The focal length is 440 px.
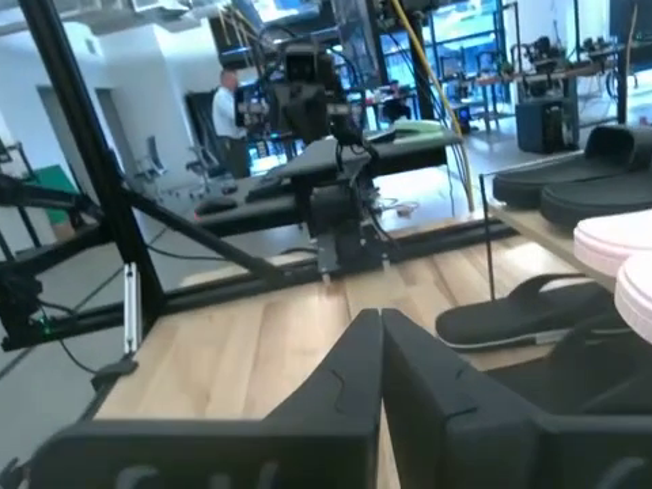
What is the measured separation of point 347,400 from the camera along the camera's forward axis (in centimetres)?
6.2

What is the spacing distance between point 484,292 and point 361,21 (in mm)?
709

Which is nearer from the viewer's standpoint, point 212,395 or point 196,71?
point 212,395

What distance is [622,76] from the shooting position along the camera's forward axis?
3.505m

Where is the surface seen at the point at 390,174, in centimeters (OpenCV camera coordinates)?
(15.6, -16.8, 105.7)

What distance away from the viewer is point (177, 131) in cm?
490.8

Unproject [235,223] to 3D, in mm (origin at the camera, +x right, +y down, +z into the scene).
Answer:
(-226, -53, 1123)

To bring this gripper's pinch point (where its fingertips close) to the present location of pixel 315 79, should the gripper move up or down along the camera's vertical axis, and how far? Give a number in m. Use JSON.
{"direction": "up", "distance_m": 0.250}

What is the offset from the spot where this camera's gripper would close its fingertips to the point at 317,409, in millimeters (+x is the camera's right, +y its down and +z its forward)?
(-16, 3, -49)

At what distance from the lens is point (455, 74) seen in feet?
15.289

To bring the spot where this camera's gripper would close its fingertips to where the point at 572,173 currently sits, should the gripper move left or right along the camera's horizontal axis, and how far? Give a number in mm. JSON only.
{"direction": "right", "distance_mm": 239}

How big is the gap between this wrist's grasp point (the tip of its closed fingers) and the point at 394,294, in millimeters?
566

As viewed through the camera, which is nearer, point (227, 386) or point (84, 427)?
point (84, 427)

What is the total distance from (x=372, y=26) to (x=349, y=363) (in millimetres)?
1034

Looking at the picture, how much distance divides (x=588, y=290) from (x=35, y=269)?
841mm

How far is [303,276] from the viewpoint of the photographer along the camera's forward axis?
0.783m

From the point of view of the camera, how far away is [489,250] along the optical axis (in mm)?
702

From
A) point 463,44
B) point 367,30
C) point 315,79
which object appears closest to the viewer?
point 315,79

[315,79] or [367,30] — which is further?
[367,30]

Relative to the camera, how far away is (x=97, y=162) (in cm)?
71.1

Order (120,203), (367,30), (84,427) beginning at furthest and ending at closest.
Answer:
(367,30) > (120,203) > (84,427)

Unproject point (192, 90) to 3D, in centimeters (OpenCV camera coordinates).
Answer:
(-143.3, -165.8, 479.5)

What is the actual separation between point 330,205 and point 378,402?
0.699 m

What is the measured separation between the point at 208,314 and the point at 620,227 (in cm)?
62.4

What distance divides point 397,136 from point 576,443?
1121 mm

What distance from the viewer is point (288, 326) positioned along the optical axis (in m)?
0.648

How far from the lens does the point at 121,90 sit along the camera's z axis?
4850 millimetres
